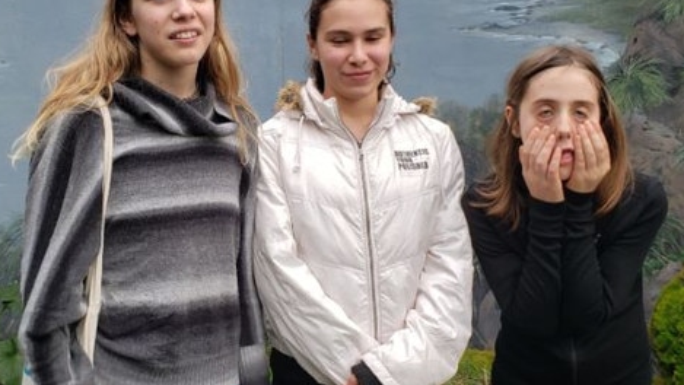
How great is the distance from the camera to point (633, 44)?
4.76 meters

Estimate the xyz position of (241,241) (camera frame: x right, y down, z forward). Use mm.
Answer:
(-239, 116, 2145)

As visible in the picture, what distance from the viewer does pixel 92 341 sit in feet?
6.22

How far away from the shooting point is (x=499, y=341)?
2283mm

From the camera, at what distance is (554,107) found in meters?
2.11

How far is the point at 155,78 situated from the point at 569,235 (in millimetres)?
1025

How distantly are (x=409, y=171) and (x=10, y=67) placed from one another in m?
3.22

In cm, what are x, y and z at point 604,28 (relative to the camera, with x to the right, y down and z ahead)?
(138, -86, 475)

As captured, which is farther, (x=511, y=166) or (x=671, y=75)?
(x=671, y=75)

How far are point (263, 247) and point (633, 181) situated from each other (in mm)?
906

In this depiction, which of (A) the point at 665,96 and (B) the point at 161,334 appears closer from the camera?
(B) the point at 161,334

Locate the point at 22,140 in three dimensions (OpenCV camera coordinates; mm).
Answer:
(-715, -116, 2020)

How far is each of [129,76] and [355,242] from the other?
66 cm

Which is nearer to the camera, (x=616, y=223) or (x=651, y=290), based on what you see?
(x=616, y=223)

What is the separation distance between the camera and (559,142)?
2.05 m

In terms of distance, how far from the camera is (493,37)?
4779 mm

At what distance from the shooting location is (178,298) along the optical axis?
1992 millimetres

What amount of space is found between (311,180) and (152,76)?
0.45 meters

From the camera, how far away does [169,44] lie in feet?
6.69

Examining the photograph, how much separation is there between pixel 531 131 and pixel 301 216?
582 millimetres

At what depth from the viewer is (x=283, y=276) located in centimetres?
212
